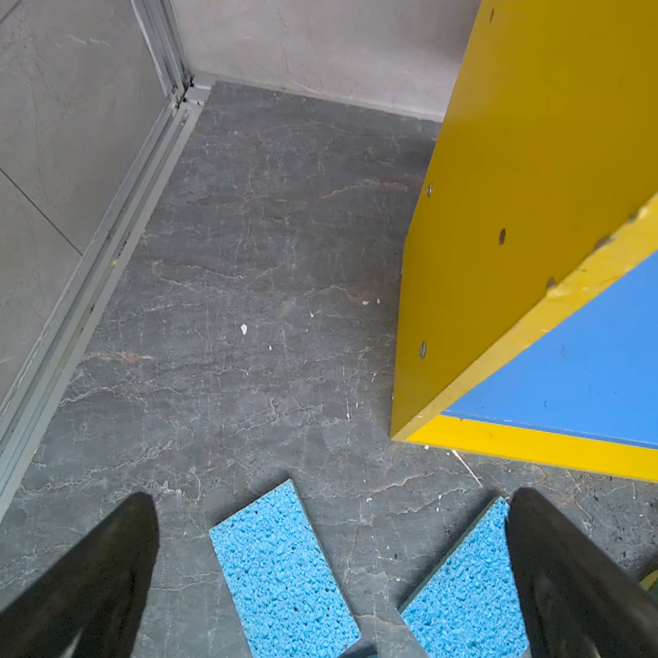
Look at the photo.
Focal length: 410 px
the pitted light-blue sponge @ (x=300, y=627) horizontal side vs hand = left
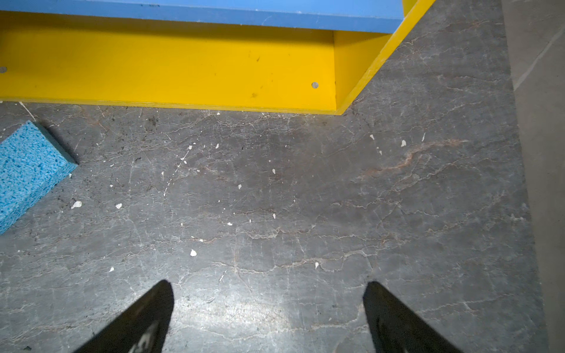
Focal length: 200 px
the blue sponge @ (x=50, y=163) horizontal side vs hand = left
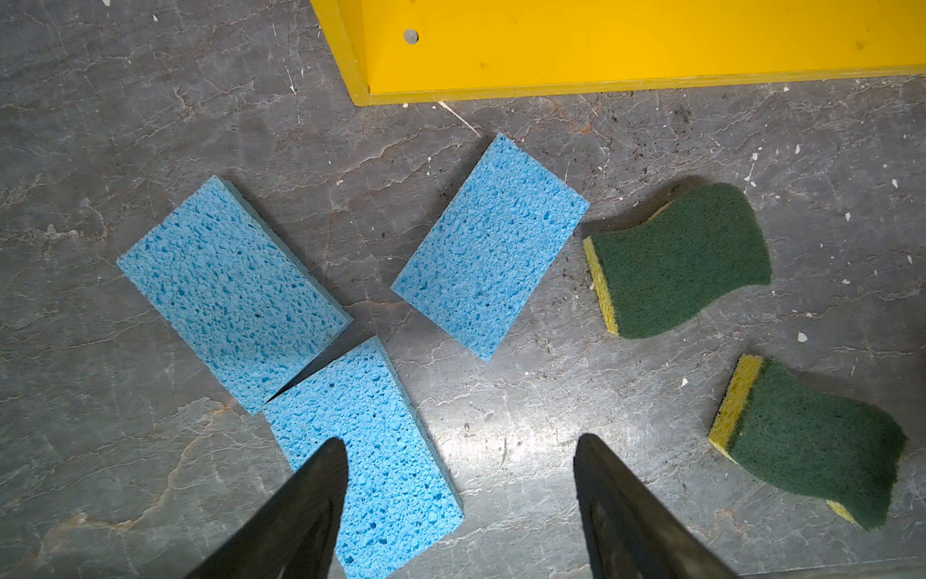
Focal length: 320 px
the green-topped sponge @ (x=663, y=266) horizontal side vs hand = right
